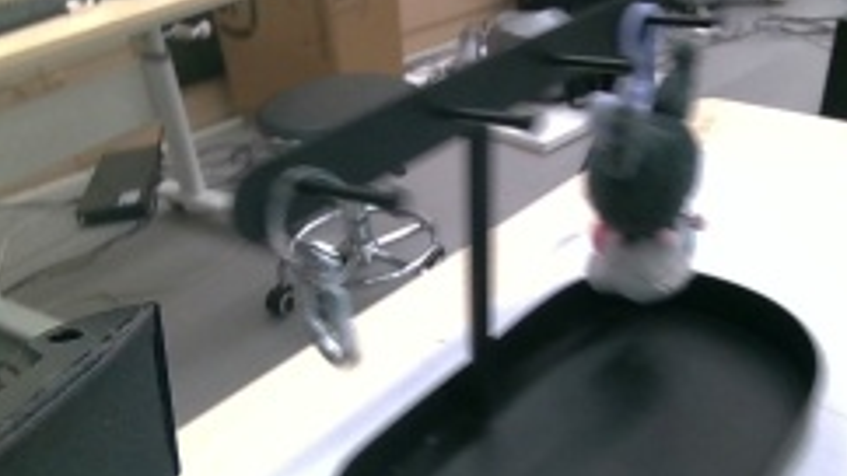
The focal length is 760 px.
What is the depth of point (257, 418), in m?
0.437
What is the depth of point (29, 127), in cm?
164.3
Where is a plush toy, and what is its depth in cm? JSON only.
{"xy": [642, 166], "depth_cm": 35.7}
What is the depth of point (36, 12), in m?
1.286
